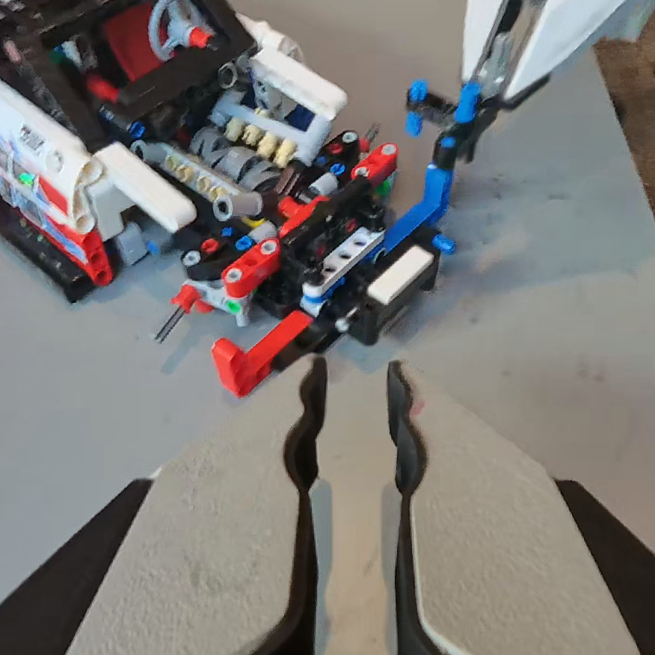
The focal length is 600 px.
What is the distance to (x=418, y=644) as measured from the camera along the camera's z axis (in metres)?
0.07

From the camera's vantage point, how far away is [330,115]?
0.769 feet

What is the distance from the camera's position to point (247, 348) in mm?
219

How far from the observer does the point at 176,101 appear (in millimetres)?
223

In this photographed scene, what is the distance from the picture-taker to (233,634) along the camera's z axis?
2.63 inches

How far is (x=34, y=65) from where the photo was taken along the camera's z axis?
0.21 metres

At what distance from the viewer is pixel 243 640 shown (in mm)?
66

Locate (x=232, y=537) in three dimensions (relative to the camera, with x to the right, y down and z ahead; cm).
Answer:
(-1.3, 3.0, 8.2)

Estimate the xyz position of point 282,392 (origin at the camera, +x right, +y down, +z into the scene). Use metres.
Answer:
(-0.009, 0.014, 0.117)

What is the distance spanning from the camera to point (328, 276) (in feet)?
0.70

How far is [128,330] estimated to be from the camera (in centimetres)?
22.5
